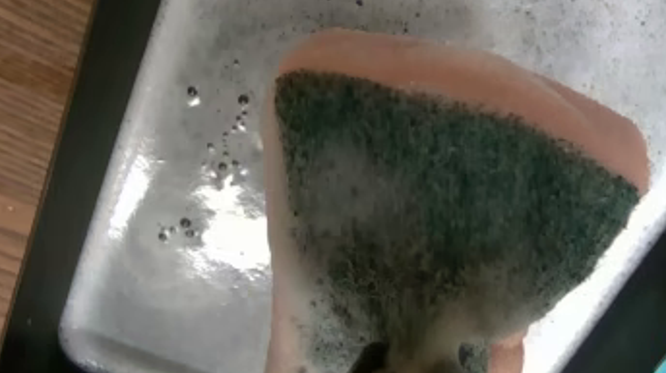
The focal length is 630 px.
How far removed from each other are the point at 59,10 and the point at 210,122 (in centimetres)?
5.8

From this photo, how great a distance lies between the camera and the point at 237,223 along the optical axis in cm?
22.1

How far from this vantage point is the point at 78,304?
241 millimetres

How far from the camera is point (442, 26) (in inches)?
7.21

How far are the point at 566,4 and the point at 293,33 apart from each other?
0.08 meters

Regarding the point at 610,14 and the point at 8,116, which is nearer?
the point at 610,14

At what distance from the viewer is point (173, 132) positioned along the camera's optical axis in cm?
20.8

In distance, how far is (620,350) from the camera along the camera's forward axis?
20.2cm

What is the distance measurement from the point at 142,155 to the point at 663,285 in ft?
0.57

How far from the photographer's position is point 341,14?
0.18m

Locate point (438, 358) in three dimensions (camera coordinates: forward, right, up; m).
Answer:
(0.088, 0.015, -0.024)

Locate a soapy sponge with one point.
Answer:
[450, 221]

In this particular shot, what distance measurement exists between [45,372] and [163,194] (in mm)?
79

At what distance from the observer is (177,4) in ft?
0.62

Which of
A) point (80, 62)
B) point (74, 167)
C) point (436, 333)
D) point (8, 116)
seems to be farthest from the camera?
point (8, 116)

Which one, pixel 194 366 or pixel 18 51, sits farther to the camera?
pixel 194 366

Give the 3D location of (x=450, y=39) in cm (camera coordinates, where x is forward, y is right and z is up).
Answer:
(18.5, 3.5, 4.4)

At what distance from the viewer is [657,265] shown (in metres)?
0.20
